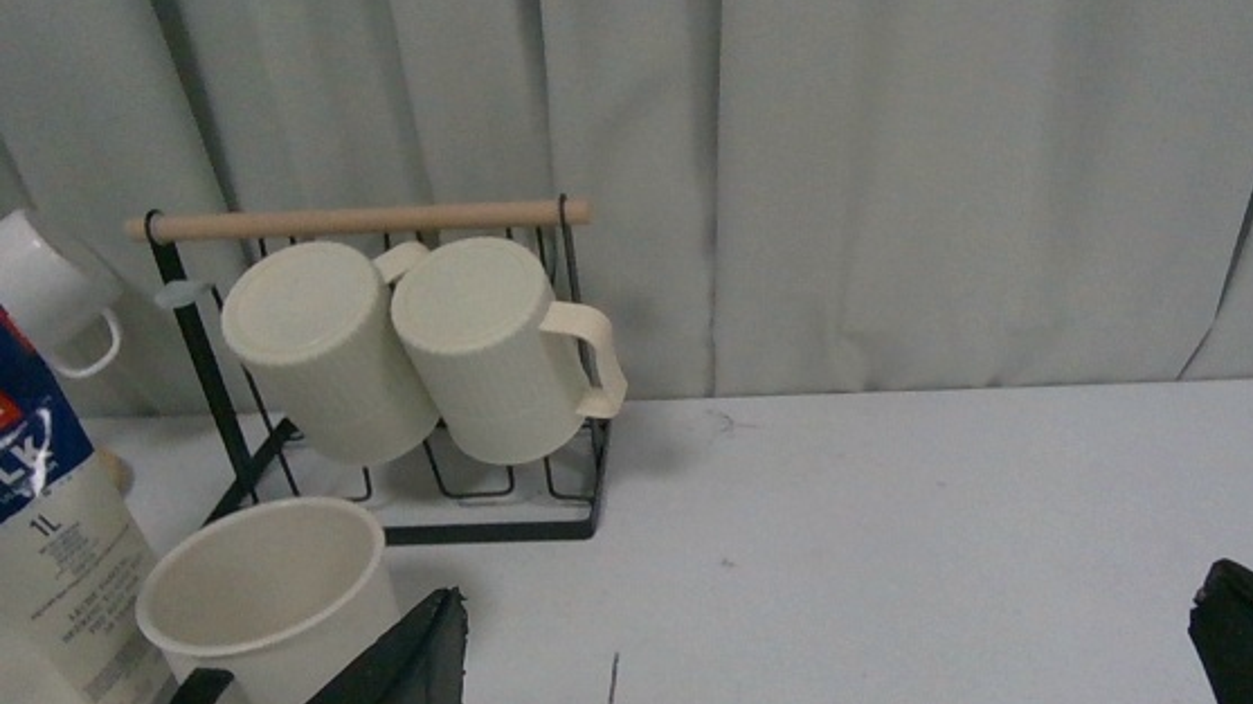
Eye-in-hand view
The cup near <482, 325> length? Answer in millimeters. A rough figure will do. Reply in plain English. That's around 117 millimetres.
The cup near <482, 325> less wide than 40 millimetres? No.
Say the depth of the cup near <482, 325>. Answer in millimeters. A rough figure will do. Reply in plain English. Somewhere near 412 millimetres.
